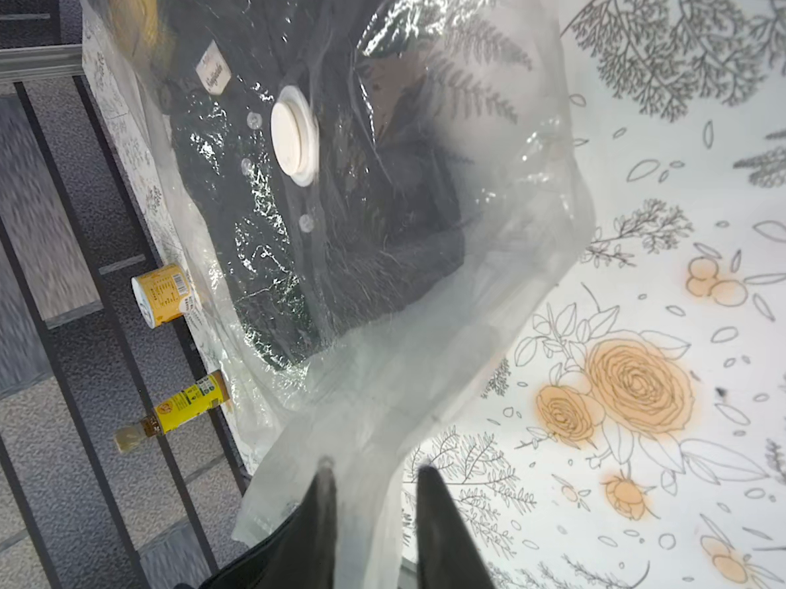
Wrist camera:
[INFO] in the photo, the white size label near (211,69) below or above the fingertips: above
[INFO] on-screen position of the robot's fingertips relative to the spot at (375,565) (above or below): above
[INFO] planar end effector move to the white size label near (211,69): 10.7 cm to the left, then 5.0 cm up
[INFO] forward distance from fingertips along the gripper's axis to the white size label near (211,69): 25.0 cm
